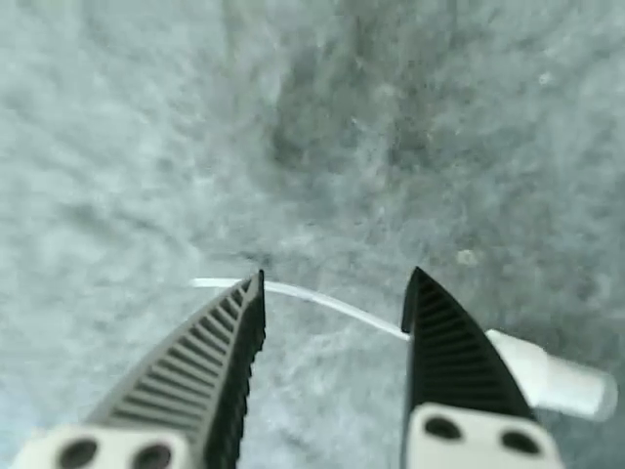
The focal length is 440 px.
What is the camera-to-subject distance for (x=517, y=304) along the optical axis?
155 mm

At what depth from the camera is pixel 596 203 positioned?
0.143m

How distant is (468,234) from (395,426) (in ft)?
0.264

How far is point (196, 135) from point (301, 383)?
0.103 m

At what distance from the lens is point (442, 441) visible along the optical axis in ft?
0.237

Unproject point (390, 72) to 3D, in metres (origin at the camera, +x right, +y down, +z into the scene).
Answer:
(0.025, -0.054, 0.144)

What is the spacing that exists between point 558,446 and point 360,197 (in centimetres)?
11.8

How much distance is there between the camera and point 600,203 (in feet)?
0.470

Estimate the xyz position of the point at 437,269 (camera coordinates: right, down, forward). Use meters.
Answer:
(0.045, 0.011, 0.157)

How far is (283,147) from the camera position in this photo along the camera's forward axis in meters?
0.155

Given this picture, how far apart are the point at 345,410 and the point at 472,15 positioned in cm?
14.7

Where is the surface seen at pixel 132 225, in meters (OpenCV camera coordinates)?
(-0.070, -0.005, 0.171)

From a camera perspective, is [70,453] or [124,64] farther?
[124,64]

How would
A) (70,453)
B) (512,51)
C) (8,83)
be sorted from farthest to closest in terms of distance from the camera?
(8,83)
(512,51)
(70,453)

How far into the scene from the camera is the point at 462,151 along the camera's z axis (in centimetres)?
14.6

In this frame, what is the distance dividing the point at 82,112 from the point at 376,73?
108 mm

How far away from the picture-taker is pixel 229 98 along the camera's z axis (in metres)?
0.154

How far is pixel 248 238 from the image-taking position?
165 mm

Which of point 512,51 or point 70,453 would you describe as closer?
point 70,453

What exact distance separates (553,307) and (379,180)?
0.075m

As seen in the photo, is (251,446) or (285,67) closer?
(285,67)

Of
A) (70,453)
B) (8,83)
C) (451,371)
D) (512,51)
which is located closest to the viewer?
(70,453)

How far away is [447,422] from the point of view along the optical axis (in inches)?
2.95
